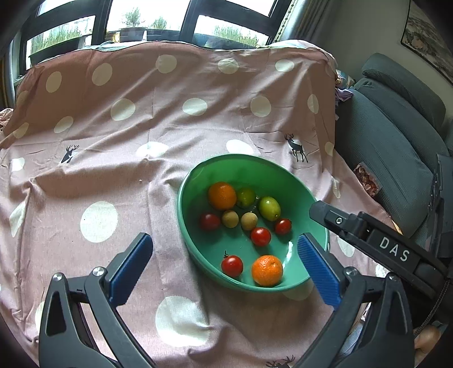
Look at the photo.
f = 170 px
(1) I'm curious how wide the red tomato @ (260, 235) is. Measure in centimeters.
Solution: 3.1 centimeters
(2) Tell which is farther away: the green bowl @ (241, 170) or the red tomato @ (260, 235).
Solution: the green bowl
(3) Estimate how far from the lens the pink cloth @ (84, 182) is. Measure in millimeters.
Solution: 219 millimeters
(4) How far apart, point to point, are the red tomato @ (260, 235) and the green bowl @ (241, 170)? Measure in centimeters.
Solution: 11.1 centimeters
